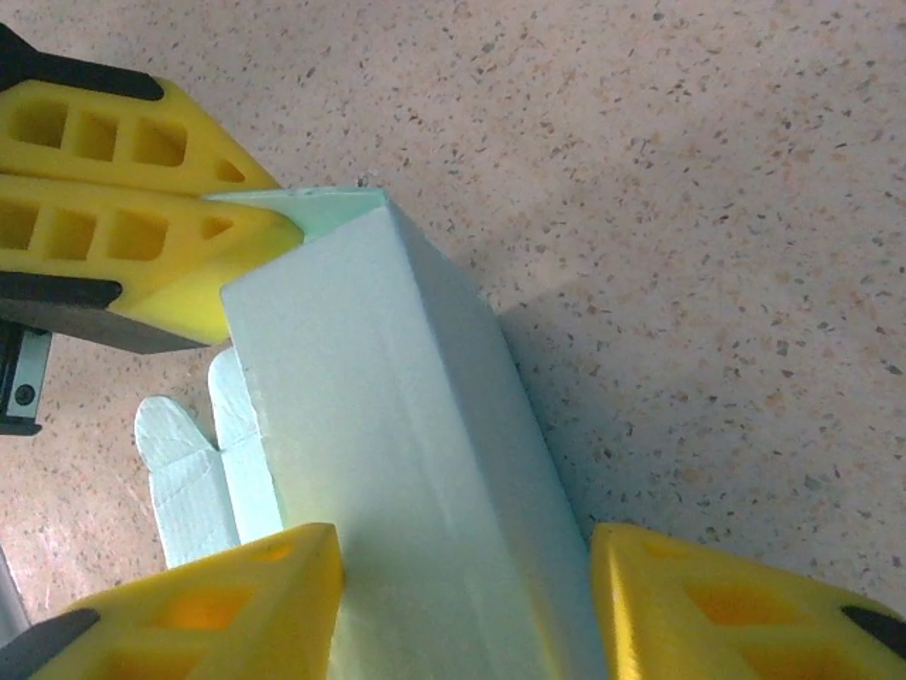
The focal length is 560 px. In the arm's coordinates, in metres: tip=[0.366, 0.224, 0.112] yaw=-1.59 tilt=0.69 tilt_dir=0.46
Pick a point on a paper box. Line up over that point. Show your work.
Paper box: pixel (382, 411)
Spot straight below the gripper: (463, 551)
Gap right in the image ≈ -0.013 m
Gap up in the image ≈ 0.024 m
Image right, in the arm's axes = (cos(yaw), sin(yaw)) = (cos(-1.59), sin(-1.59)) = (-0.019, -1.000)
Image up, in the arm's axes = (-sin(yaw), cos(yaw)) = (1.000, -0.019)
Move = gap right × image right + gap up × image up = -0.013 × (-0.019, -1.000) + 0.024 × (1.000, -0.019) = (0.024, 0.013) m
Goal = tip + move = (0.366, 0.224) + (0.024, 0.013) = (0.390, 0.237) m
Length of the move = √(0.024² + 0.013²) = 0.027 m
Lined up to begin with (within 0.02 m)? 0.027 ≥ 0.02, so no
